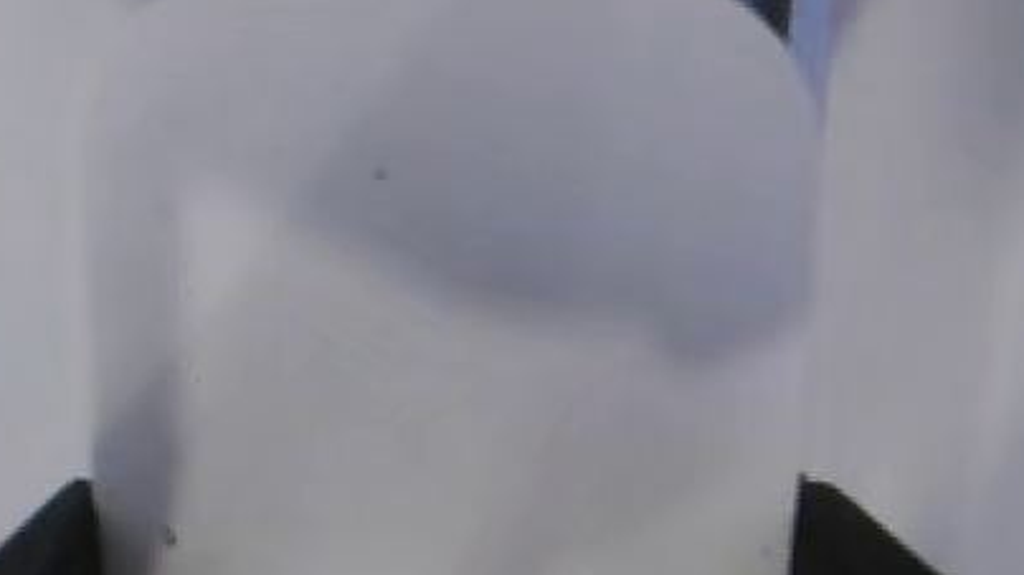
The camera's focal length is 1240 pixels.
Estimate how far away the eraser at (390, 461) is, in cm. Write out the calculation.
Physical span ≈ 5.9 cm
Endpoints: (97, 461), (794, 461)
Span in pixels = 794 - 97 = 697 px
Depth = focal length · physical span / span in pixels = 1240 · 5.9 / 697 = 10.5 cm
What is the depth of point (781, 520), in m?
0.107
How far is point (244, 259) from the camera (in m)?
0.101
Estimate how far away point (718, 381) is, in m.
0.103
